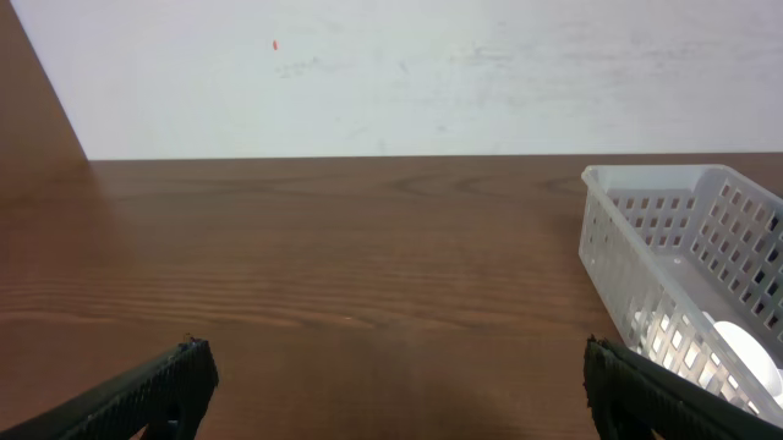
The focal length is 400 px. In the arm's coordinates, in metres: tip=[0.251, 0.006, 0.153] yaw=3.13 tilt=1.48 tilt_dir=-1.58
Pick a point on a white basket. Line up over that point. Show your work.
White basket: pixel (680, 245)
Where the gripper would land: below the picture
Offset right in the picture ~ 0.272 m
Offset up in the picture ~ 0.253 m
Picture right, in the arm's axes = (cos(yaw), sin(yaw)) = (cos(3.13), sin(3.13)) = (-1.000, 0.012)
Picture up, in the arm's axes = (-sin(yaw), cos(yaw)) = (-0.012, -1.000)
Move = offset right * picture right + offset up * picture up = 0.272 * (-1.000, 0.012) + 0.253 * (-0.012, -1.000) = (-0.275, -0.250) m
Target = tip + move = (0.251, 0.006) + (-0.275, -0.250) = (-0.024, -0.244) m
Distance to move = sqrt((-0.275)**2 + (-0.250)**2) = 0.372 m
Lined up before moving (within 0.02 m)? 0.372 >= 0.02, so no
